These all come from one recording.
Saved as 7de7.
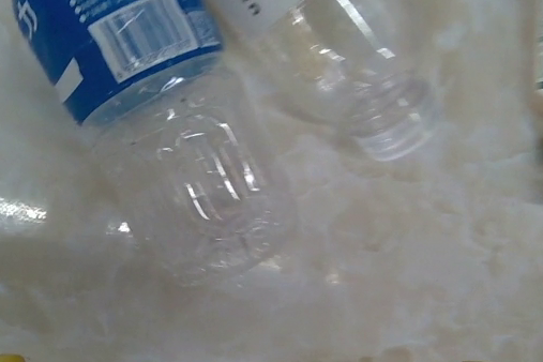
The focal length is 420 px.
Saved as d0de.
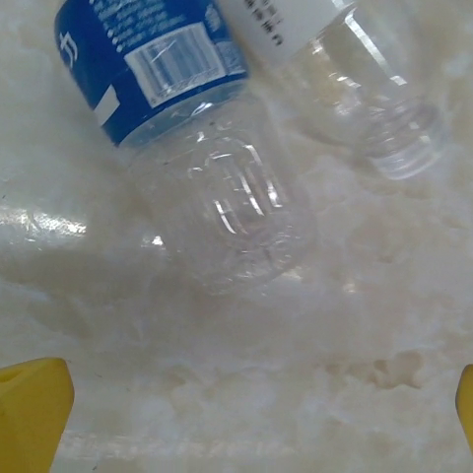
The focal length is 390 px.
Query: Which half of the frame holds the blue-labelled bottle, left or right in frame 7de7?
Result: left
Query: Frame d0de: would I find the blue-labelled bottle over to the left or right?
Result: left
